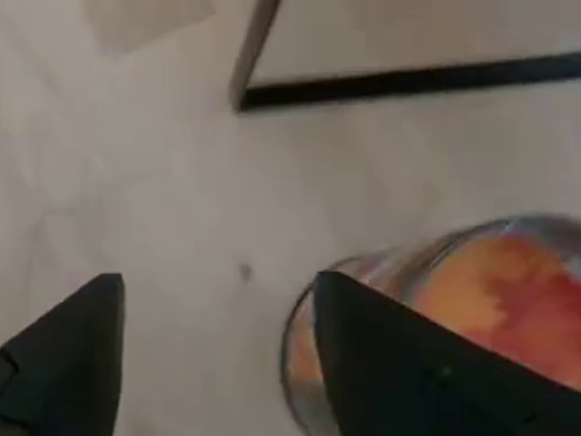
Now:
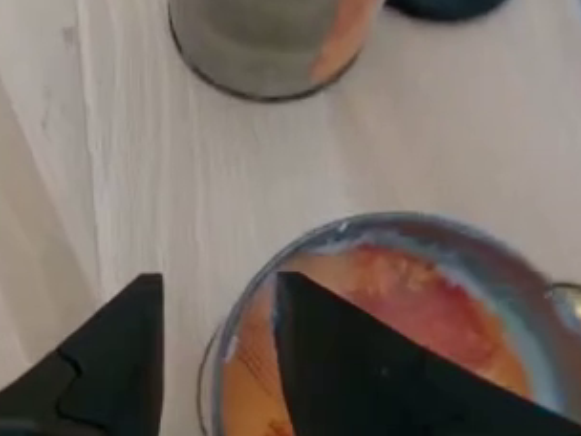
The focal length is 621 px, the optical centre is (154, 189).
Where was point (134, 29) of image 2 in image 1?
out of view
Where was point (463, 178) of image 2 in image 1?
out of view
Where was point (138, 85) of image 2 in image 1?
out of view
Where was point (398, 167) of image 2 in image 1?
out of view
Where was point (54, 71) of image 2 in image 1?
out of view
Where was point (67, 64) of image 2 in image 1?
out of view
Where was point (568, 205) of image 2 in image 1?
out of view
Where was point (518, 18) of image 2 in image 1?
out of view
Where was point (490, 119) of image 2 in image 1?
out of view
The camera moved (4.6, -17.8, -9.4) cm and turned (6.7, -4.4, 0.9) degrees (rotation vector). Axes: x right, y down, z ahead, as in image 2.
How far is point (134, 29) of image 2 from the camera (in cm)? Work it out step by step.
In image 1: out of view, so can't triangulate
Estimated depth ≈ 24.1 cm
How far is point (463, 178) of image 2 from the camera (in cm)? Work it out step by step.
In image 1: out of view, so can't triangulate
Estimated depth ≈ 21.8 cm
